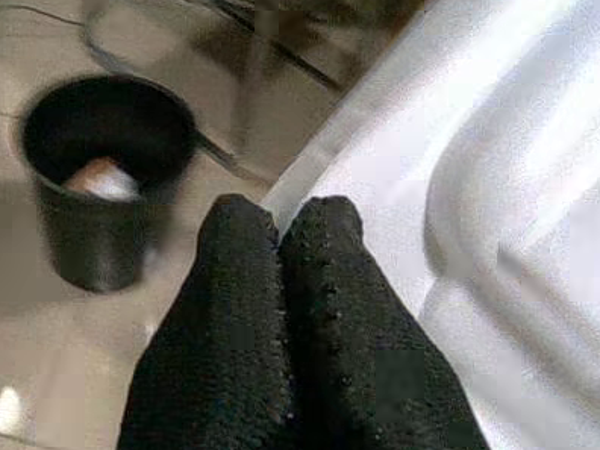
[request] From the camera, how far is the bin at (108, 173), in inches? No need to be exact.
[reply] Approximately 39 in
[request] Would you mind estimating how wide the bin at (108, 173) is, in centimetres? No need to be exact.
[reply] Approximately 22 cm
